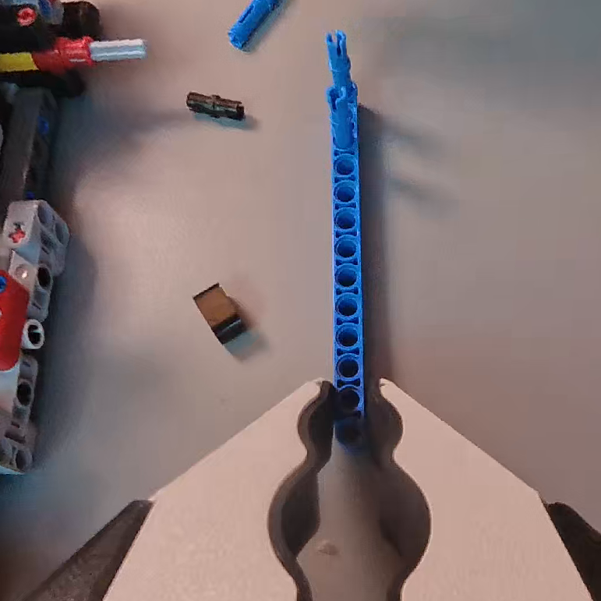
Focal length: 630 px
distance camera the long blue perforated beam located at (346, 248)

170 mm

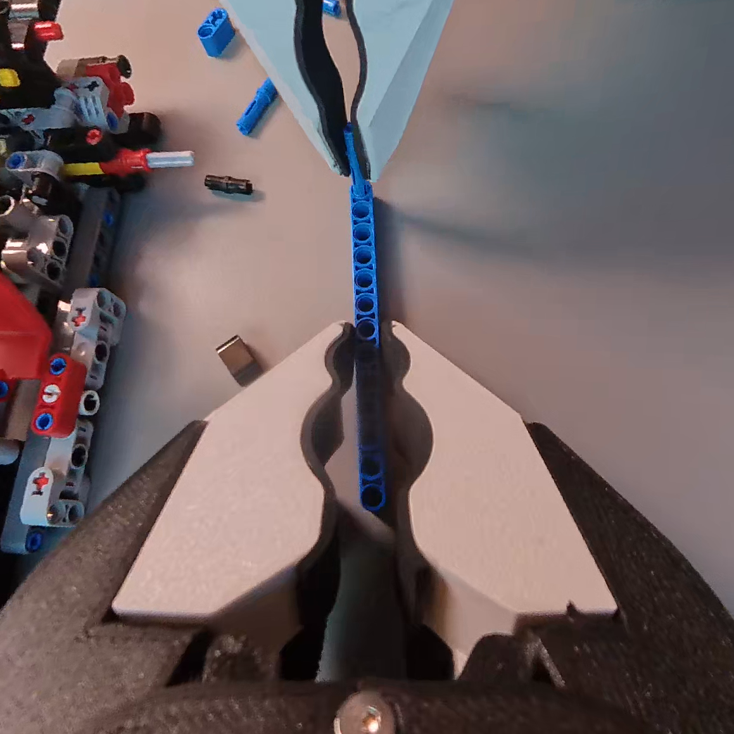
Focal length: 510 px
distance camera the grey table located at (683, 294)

147 mm

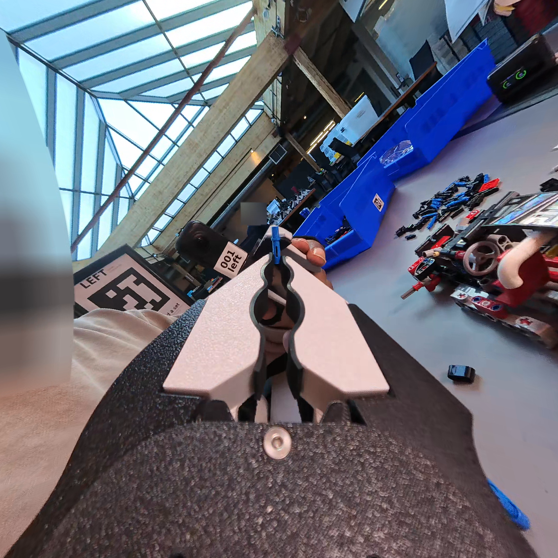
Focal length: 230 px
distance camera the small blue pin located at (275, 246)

146 mm

